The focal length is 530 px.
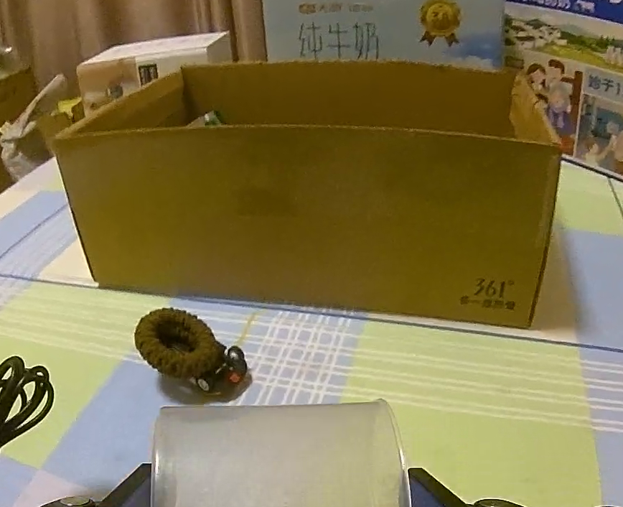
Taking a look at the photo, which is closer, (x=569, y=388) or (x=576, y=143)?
(x=569, y=388)

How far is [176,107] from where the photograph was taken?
51.3 cm

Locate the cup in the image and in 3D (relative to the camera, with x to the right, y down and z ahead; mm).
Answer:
[278,488], at (-8, 57, 121)

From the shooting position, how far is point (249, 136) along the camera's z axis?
31.8 cm

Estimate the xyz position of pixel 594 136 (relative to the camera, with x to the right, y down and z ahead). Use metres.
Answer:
(0.336, -0.152, 0.573)

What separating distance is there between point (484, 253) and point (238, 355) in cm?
16.2

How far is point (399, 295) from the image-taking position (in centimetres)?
35.4

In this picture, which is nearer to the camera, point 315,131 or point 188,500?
point 188,500

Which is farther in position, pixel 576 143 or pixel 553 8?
pixel 576 143

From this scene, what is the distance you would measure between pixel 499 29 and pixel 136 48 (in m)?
0.472

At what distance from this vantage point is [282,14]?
58.7cm

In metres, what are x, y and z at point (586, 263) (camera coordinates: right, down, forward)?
(0.232, 0.001, 0.414)

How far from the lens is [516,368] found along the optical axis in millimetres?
312

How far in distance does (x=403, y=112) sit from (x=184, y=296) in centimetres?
26.8

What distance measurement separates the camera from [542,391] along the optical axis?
293 millimetres

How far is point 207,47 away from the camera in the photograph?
628 mm

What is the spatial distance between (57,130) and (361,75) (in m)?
0.935

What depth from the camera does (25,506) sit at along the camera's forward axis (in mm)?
230
